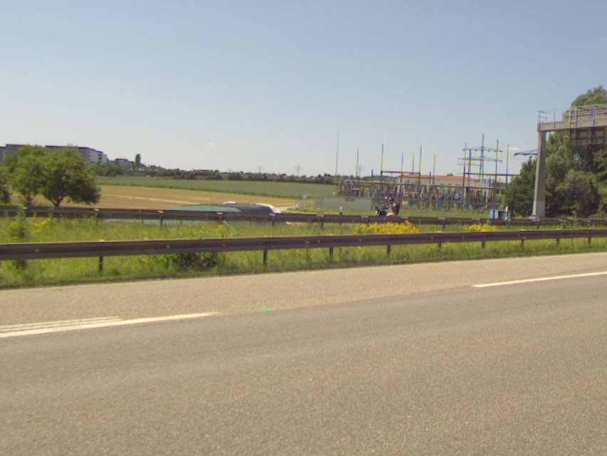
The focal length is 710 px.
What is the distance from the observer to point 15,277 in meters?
14.5

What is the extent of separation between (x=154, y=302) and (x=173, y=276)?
141 inches

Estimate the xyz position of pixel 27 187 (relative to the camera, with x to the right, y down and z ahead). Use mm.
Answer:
(-29439, -4174, 78509)

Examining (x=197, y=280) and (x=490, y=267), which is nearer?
(x=197, y=280)

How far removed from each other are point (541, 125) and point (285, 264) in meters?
41.9

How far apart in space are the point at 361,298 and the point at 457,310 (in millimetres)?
1941

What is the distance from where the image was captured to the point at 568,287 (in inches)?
518

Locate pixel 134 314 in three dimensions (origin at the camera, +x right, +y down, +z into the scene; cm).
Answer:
(-234, 116, 1018)

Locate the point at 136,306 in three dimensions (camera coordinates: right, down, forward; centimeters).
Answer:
(-248, 113, 1091)

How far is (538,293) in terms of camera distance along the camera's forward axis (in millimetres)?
12277

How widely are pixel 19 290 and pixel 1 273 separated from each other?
237 cm

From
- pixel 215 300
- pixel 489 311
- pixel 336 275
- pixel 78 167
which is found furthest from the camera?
pixel 78 167

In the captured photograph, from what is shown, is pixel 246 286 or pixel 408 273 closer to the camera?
pixel 246 286

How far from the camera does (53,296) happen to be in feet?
39.9

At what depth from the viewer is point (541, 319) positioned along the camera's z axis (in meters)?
9.31

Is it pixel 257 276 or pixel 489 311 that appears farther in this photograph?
pixel 257 276

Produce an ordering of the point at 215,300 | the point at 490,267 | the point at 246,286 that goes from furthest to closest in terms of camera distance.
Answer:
the point at 490,267 → the point at 246,286 → the point at 215,300

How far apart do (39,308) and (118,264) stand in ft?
21.6

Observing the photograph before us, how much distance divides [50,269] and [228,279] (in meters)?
3.93

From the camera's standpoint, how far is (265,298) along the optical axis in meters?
11.7

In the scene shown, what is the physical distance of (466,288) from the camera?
12.9 metres

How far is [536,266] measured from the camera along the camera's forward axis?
58.0ft

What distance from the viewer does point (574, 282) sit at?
14.1 m
